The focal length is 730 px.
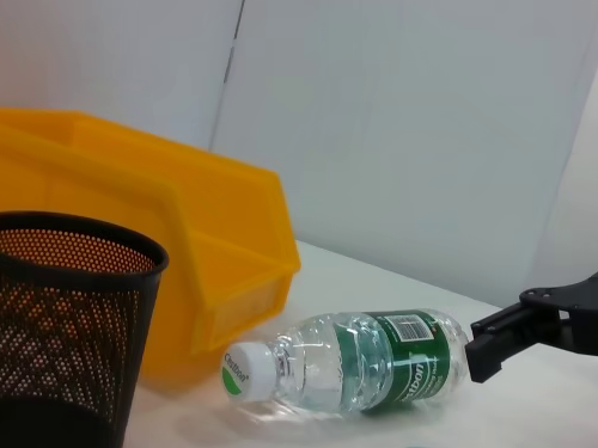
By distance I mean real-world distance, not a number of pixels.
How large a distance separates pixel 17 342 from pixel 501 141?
0.624 m

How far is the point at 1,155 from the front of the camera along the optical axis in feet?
1.476

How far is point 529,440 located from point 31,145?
37.0cm

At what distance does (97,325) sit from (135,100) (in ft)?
1.458

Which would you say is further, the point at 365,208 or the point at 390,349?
the point at 365,208

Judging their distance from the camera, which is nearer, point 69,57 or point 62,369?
point 62,369

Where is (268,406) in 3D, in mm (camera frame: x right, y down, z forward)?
(-18, 110, 439)

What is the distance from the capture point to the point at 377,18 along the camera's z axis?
0.815 m

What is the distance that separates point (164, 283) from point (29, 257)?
0.270 ft

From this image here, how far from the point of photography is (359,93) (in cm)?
83.4

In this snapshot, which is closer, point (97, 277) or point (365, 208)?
point (97, 277)

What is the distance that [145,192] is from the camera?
405 millimetres

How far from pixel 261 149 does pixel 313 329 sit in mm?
475

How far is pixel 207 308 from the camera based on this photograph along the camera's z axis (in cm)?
41.5

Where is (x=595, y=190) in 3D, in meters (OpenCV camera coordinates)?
(0.898, -0.102, 2.232)

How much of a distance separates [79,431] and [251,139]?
0.607m

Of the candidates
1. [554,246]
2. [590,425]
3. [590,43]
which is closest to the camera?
[590,425]

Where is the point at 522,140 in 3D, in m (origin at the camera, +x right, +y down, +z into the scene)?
(0.241, -0.091, 0.792)

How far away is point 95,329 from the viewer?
0.958 ft

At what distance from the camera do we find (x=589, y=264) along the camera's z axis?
2261mm

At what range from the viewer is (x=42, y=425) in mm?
295

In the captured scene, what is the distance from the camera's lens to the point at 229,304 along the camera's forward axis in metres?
0.437

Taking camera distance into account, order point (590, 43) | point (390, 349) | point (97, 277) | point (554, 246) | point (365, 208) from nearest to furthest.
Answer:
point (97, 277), point (390, 349), point (590, 43), point (365, 208), point (554, 246)
